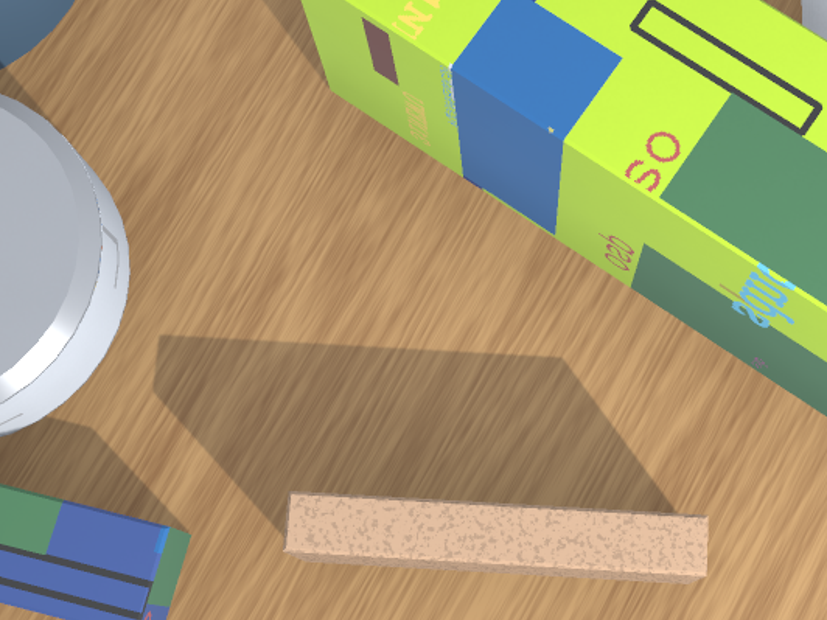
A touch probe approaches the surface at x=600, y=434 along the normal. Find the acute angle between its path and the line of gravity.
0 degrees
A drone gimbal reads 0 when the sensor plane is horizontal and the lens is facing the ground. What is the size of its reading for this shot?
14 degrees
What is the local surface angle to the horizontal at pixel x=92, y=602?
0 degrees
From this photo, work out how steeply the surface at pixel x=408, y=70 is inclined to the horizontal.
90 degrees
